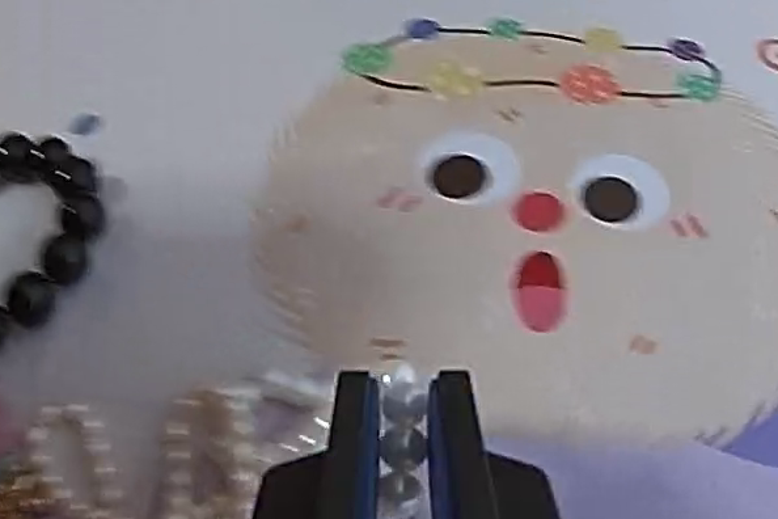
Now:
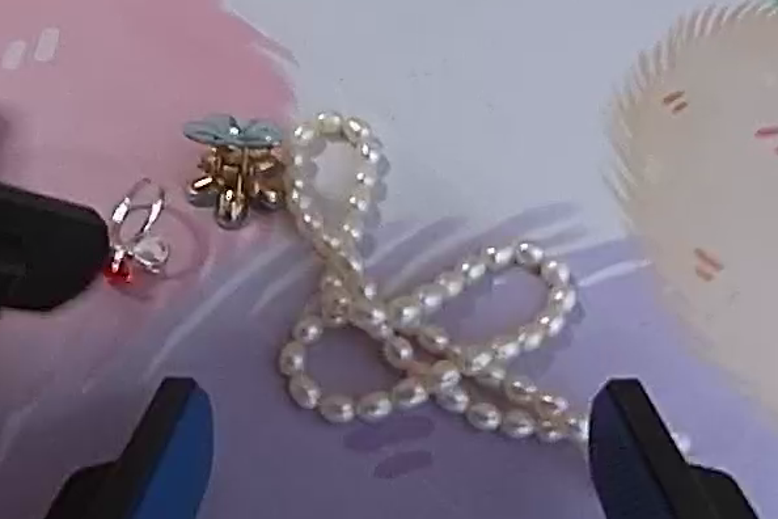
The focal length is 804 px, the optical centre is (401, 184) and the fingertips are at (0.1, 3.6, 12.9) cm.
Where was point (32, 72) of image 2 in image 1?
out of view
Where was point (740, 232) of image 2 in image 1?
[403, 301]
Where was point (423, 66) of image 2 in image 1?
[92, 321]
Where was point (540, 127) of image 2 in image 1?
[203, 318]
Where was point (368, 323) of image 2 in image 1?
out of view
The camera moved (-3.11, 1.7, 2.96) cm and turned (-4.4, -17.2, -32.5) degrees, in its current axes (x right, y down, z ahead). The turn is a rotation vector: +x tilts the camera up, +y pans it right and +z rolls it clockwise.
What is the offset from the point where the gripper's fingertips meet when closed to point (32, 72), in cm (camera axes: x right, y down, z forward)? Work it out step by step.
Same point in image 1: out of view, so can't triangulate
Depth by eye ~ 18.1 cm
Right of the camera ~ -9.1 cm
Down from the camera ~ -2.8 cm
Offset = (right, down, depth) - fingertips = (-9.1, -2.8, 18.1) - (0.1, 3.6, 12.9) = (-9.2, -6.4, 5.2) cm
Between the fingers? no
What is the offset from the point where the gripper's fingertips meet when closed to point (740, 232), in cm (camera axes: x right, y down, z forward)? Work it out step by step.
Same point in image 1: (403, 301)
Lens distortion: too large to triangulate
Depth by eye ~ 17.4 cm
Right of the camera ~ 7.8 cm
Down from the camera ~ 1.1 cm
Offset = (right, down, depth) - fingertips = (7.8, 1.1, 17.4) - (0.1, 3.6, 12.9) = (7.7, -2.5, 4.5) cm
Between the fingers? no
